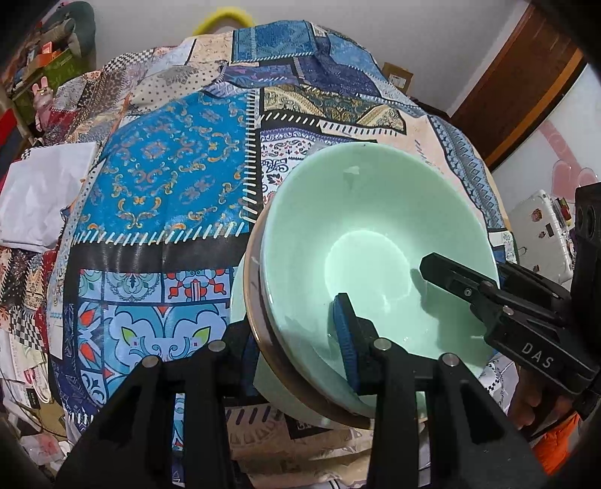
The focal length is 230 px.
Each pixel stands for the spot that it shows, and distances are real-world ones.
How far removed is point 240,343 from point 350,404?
48mm

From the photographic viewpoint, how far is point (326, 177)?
0.121 meters

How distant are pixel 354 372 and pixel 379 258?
9.2 cm

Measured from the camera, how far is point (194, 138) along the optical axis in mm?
243

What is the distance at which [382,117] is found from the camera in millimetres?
324

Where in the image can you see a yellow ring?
[225,18]

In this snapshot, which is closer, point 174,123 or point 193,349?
point 193,349

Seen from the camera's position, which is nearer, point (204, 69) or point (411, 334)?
point (411, 334)

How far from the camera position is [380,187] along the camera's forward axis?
141mm

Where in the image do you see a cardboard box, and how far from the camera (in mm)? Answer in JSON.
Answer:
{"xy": [397, 75], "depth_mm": 1098}

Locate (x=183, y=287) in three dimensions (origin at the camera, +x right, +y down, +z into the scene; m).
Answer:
(-0.100, 0.038, 0.176)

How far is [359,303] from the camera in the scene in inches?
5.27

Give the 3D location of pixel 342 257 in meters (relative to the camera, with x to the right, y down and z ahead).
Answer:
(0.026, 0.009, 0.142)

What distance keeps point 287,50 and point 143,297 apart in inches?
27.32

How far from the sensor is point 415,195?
0.141m

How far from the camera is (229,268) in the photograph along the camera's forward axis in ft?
0.617

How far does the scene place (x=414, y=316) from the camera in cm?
13.8

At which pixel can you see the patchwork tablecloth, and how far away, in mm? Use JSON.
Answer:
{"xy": [162, 176], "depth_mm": 212}

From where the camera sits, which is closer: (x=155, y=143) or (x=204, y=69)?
(x=155, y=143)

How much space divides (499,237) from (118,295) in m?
0.508

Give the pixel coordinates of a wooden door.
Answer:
(526, 82)
